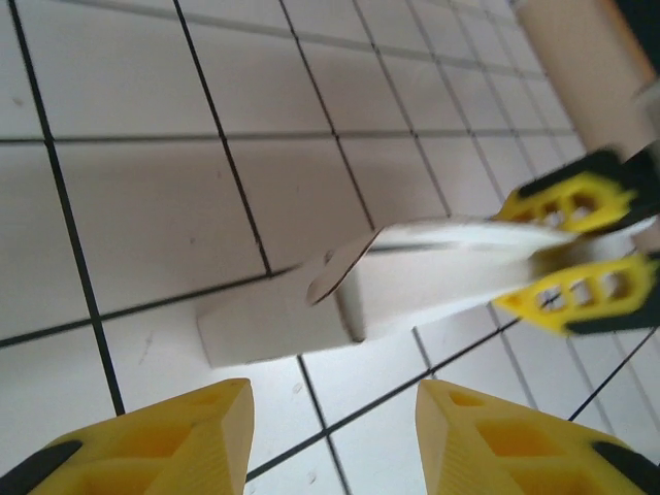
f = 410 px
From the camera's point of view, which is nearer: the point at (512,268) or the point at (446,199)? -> the point at (512,268)
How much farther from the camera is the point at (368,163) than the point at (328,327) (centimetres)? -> approx. 22.2 centimeters
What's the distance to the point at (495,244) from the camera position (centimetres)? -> approx. 15.2 centimeters
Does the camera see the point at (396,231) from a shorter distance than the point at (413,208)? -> yes
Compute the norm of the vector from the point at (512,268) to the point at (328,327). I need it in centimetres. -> approx. 8.1 centimeters
